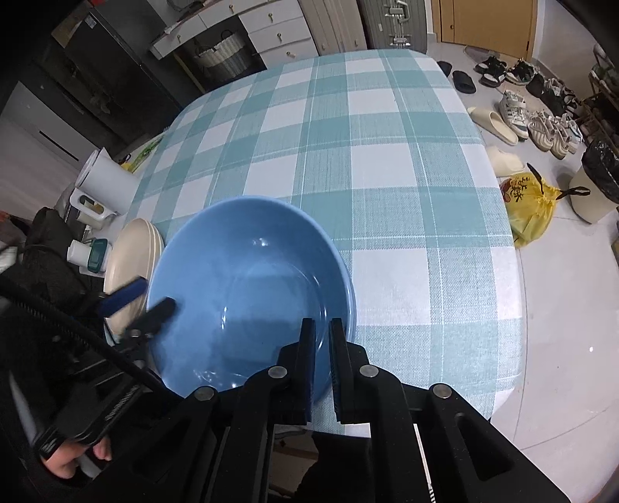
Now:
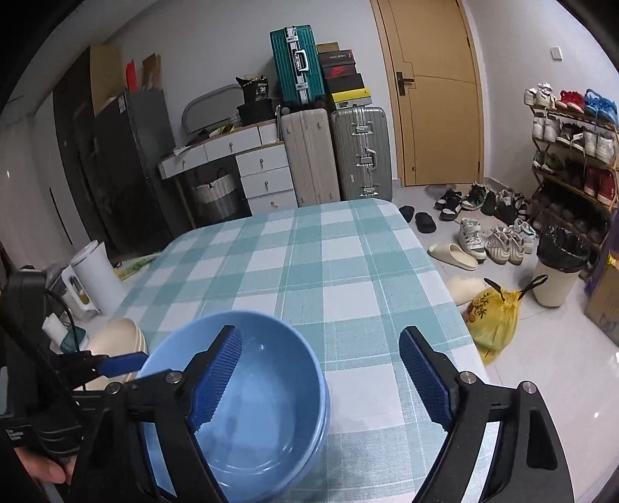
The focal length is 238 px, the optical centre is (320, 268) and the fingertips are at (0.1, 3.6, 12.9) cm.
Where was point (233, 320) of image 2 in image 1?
[242, 209]
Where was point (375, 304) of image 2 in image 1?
[411, 172]
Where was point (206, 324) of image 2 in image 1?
[212, 215]
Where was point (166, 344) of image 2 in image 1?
[177, 239]
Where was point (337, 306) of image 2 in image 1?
[367, 171]
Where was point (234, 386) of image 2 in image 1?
[253, 274]
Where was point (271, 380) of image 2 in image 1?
[291, 267]
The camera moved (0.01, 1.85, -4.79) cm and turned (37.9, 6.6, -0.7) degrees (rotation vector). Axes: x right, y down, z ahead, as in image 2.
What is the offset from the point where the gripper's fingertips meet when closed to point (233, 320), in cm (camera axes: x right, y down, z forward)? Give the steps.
Match in image 1: (242, 209)
Lens distortion: too large to triangulate
Depth: about 20.5 cm
Right of the camera: about -8.1 cm
Down from the camera: about 4.9 cm
Offset = (right, down, depth) - fingertips = (-8.1, 4.9, 20.5) - (0.1, 3.6, 12.9) = (-8.2, 1.3, 7.6) cm
If I closed now, would that point be between the fingertips? no
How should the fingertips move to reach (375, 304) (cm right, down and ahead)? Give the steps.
Match in image 1: (411, 172)
Lens distortion: too large to triangulate
Depth: about 33.0 cm
Right of the camera = (x - centre x) * depth / focal length = (375 - 320) * 33.0 / 238 = 7.6 cm
Down from the camera = (y - centre y) * depth / focal length = (304 - 268) * 33.0 / 238 = 5.0 cm
Offset = (right, down, depth) - fingertips = (7.6, 5.0, 33.0) - (0.1, 3.6, 12.9) = (7.5, 1.4, 20.1) cm
If I closed now, would that point be between the fingertips? no
